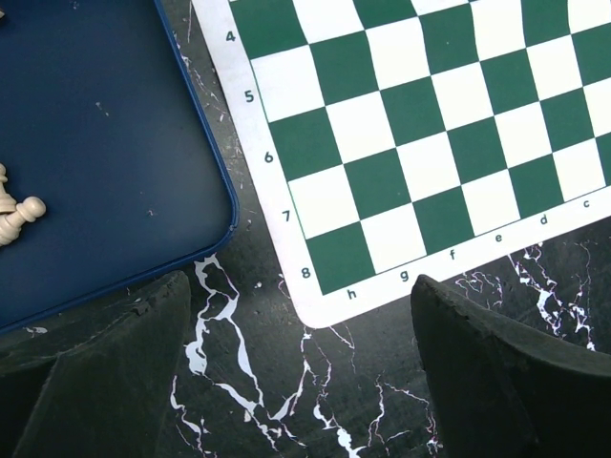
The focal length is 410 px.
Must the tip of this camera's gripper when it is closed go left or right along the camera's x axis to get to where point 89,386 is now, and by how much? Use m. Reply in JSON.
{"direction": "left", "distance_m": 0.040}

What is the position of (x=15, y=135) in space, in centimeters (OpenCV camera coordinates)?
(-15.7, -5.1, 22.1)

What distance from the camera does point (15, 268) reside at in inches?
8.82

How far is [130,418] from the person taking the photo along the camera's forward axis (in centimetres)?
9.8

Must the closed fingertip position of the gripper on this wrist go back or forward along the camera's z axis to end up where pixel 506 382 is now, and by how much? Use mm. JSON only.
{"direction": "back", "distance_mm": 71}

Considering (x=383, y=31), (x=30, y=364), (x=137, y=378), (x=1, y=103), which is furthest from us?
(x=383, y=31)

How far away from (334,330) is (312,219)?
0.237 feet

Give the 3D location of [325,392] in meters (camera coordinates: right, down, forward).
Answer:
(0.013, 0.105, 0.264)

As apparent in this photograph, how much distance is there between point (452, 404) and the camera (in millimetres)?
107

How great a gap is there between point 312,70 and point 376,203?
0.091 meters

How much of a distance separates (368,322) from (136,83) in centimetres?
19.9

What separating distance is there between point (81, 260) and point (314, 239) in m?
0.134

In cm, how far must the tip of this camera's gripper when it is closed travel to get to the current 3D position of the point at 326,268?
11.1

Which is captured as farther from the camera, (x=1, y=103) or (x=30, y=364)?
(x=1, y=103)

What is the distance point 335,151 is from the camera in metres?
0.257

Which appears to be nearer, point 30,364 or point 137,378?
point 30,364

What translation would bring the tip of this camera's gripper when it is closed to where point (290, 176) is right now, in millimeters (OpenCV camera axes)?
(-7, -51, 103)

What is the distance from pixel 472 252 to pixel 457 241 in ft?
0.043

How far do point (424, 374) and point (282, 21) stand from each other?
244 millimetres

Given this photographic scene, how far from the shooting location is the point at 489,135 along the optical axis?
27.6cm

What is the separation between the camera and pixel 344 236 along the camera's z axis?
261 millimetres

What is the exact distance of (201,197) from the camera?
0.793ft

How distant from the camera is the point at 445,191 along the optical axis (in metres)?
0.272

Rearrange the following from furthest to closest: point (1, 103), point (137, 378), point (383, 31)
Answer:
point (383, 31)
point (1, 103)
point (137, 378)

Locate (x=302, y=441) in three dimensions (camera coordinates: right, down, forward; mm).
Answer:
(-2, 137, 263)

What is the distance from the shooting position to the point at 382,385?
0.892 feet

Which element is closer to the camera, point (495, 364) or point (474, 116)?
point (495, 364)
